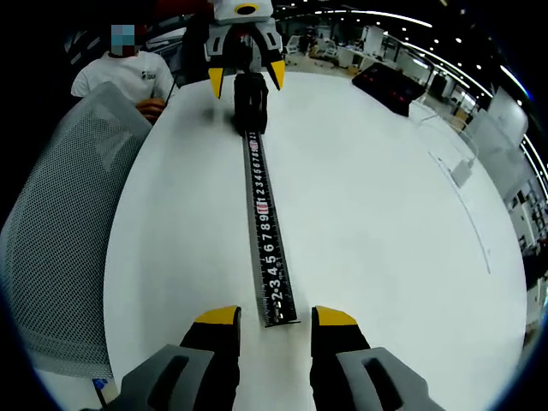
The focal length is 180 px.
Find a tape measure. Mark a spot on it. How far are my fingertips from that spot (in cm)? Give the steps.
Where the fingertips would meet: pixel (280, 300), depth ~ 12.5 cm
Tape measure: pixel (275, 294), depth ~ 12.8 cm
Forward = object depth - fingertip depth = 12.8 - 12.5 = 0.3 cm
Right of the fingertips ~ -0.4 cm
Down from the fingertips ~ -0.4 cm
Total distance = sqrt(forward**2 + right**2 + down**2) = sqrt(0.3**2 + (-0.4)**2 + (-0.4)**2) = 0.6 cm
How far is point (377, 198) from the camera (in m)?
0.187
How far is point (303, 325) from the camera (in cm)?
12.5
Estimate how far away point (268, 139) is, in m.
0.237
